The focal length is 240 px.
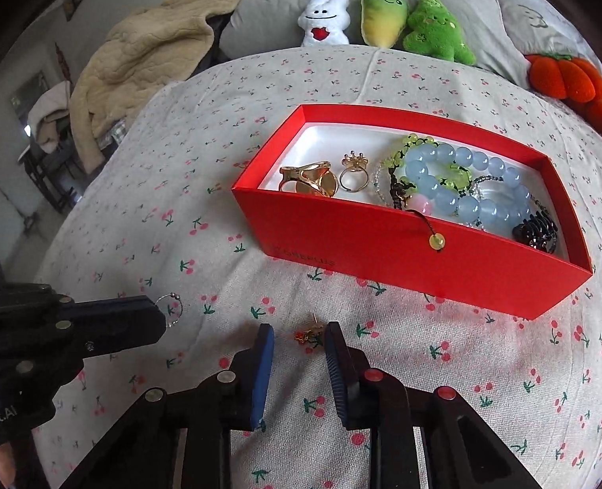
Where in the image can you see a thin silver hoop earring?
[172, 304]

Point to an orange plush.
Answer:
(564, 75)

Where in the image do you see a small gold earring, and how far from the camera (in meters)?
(308, 332), 0.116 meters

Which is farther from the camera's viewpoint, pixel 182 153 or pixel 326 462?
pixel 182 153

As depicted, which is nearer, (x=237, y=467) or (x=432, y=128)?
(x=237, y=467)

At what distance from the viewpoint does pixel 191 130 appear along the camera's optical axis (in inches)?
11.53

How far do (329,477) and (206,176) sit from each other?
0.231 metres

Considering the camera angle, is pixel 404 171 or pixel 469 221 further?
pixel 404 171

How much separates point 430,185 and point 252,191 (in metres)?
0.083

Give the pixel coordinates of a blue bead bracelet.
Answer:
[457, 176]

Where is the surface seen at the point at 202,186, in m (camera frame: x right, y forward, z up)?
(-0.083, 0.192, 0.051)

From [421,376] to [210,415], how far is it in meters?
0.090

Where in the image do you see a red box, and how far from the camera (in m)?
[378,243], 0.100 m

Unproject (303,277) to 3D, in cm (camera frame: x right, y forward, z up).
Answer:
(0.2, 13.5, -1.8)

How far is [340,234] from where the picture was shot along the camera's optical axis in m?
0.105

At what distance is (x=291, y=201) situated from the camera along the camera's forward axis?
0.100m

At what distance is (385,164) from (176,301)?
0.480 feet

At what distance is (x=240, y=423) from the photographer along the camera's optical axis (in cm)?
5.7

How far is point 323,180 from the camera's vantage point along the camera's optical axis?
0.366ft

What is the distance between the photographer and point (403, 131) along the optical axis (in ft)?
0.444

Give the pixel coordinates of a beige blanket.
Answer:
(140, 57)

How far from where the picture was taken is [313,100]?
0.886ft

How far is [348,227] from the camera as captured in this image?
9.9 cm
